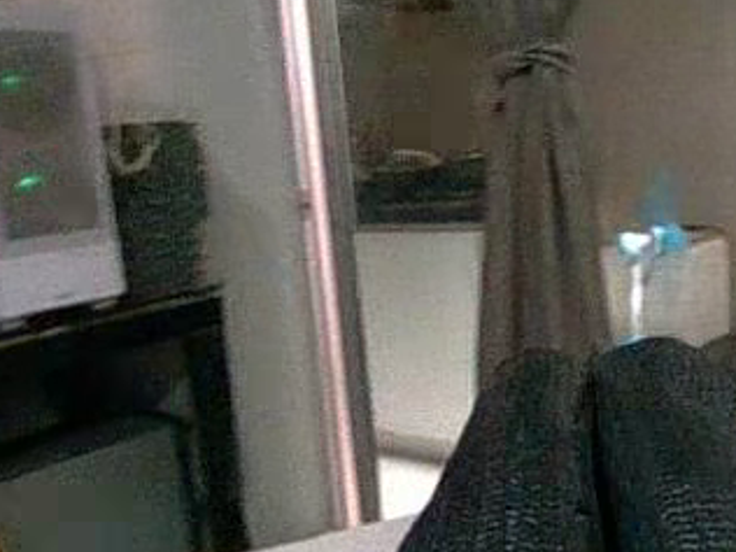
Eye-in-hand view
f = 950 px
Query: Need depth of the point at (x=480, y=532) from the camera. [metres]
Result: 0.06
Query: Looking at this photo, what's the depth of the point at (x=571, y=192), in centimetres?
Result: 128
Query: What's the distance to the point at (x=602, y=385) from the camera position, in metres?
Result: 0.09
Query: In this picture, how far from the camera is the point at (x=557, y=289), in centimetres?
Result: 128
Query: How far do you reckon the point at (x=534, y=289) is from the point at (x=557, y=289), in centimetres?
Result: 4
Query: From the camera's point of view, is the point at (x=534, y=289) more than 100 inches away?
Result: no
